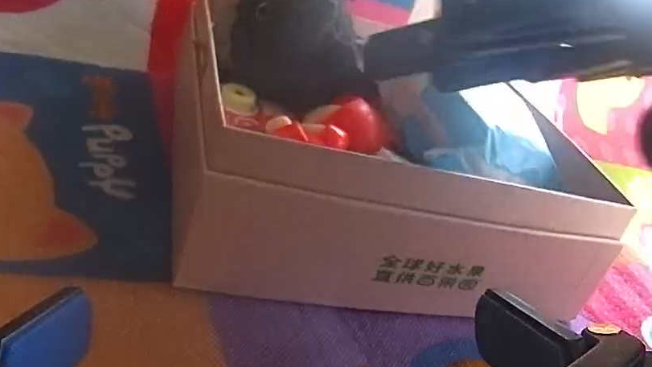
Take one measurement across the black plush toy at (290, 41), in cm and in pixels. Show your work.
Actual size ≈ 6.6 cm
Endpoints: (230, 54), (353, 29)
Apparent size = sqrt((353 - 230)^2 + (54 - 29)^2) = 126 px
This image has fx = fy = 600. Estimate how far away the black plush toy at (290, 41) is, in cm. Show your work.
Distance = focal length * actual size / apparent size = 600 * 6.6 / 126 = 31.4 cm
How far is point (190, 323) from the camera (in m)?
0.204
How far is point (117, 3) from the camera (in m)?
0.377
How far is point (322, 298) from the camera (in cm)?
22.9
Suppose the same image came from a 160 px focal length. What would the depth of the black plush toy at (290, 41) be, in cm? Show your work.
Distance = focal length * actual size / apparent size = 160 * 6.6 / 126 = 8.4 cm
